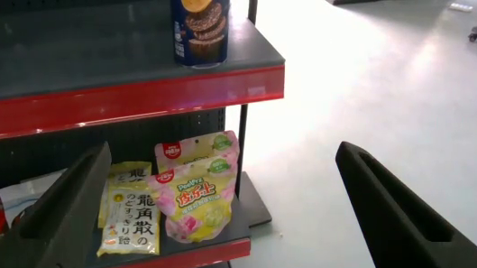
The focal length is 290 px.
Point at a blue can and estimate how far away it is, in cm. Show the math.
Pixel: (198, 14)
Edges: (174, 33), (227, 33)
Size in the image = 227 - 174 = 53 px
Actual size ≈ 6.2 cm
Distance from the camera = focal length * actual size / size in the image = 290 * 6.2 / 53 = 33.9 cm
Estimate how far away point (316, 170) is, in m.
1.59
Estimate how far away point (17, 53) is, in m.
0.40
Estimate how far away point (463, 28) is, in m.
2.78
